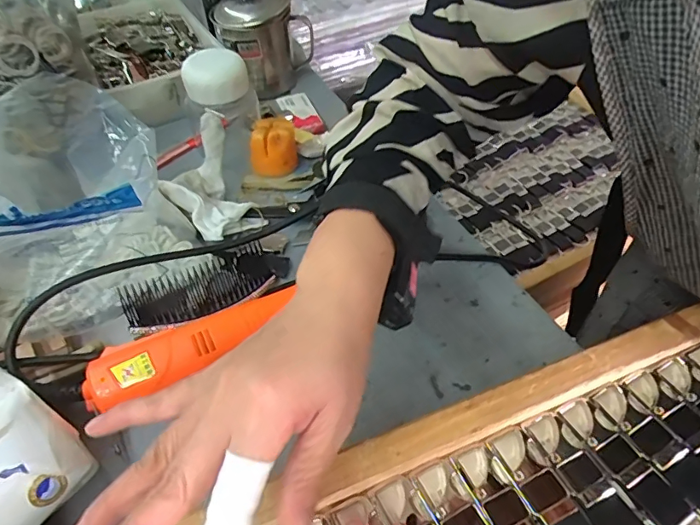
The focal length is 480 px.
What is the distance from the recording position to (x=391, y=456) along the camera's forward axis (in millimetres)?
255

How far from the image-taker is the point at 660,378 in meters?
0.300

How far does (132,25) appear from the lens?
22.85 inches

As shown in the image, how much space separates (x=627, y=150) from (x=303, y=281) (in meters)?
0.192

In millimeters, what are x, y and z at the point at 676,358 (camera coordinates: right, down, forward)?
(211, 62, 308)

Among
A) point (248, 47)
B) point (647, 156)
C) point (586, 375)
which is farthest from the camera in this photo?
point (248, 47)

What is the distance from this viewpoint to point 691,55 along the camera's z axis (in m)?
0.190

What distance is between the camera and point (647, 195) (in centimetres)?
27.6

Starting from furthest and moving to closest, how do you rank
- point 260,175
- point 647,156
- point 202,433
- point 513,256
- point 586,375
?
1. point 513,256
2. point 260,175
3. point 586,375
4. point 647,156
5. point 202,433

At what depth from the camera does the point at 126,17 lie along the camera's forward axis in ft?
1.965

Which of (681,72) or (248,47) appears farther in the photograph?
(248,47)

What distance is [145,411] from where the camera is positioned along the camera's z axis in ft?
0.743

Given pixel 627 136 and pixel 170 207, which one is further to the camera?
pixel 170 207

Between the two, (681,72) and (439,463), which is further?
(439,463)

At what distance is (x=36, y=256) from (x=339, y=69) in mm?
730

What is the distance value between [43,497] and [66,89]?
357mm

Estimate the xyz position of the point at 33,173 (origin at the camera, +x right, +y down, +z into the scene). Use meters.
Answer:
(-0.284, -0.080, 0.429)

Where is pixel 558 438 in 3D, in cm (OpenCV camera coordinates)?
(12.1, 10.2, 27.8)

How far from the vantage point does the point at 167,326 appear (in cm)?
36.6

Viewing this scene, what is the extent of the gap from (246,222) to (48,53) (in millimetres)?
225

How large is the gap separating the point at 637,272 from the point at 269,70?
46.5 cm

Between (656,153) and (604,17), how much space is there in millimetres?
75

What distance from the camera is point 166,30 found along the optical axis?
587mm
